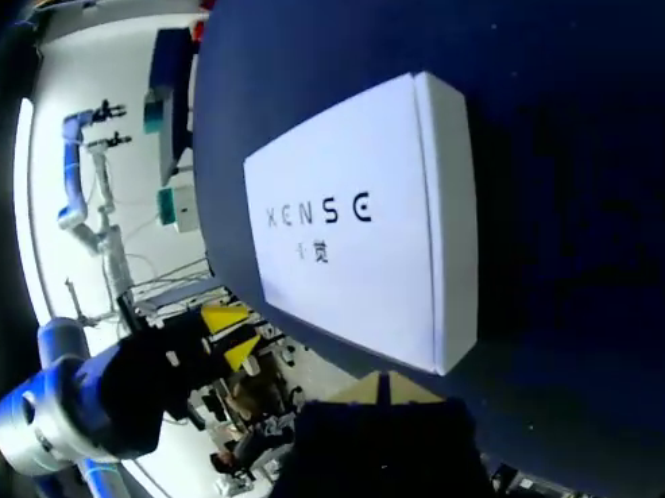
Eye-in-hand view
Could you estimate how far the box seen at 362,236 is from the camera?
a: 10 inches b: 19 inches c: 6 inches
c
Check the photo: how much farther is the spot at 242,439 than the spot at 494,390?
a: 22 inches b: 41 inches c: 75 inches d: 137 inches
c
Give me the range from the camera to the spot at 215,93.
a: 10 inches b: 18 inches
b
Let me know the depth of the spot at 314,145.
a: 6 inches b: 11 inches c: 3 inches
a
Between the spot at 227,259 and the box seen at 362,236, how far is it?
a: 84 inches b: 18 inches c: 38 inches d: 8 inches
b
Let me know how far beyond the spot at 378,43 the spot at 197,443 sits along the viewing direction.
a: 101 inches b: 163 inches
a
